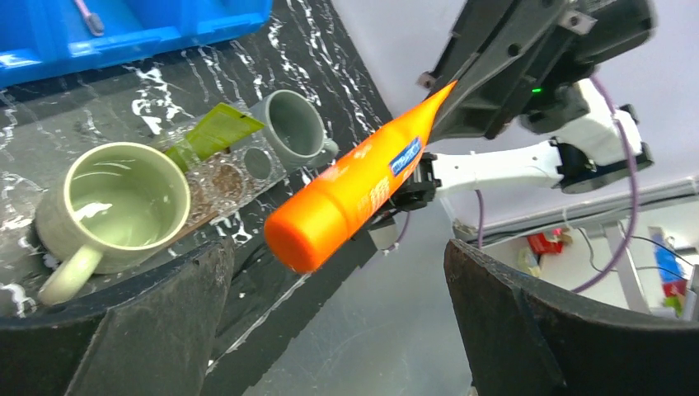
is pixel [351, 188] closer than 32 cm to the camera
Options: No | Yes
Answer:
Yes
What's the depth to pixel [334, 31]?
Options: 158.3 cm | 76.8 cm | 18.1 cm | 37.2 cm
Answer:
76.8 cm
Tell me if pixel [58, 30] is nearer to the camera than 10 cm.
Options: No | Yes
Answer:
No
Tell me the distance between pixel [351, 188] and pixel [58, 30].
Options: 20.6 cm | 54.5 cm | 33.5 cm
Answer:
33.5 cm
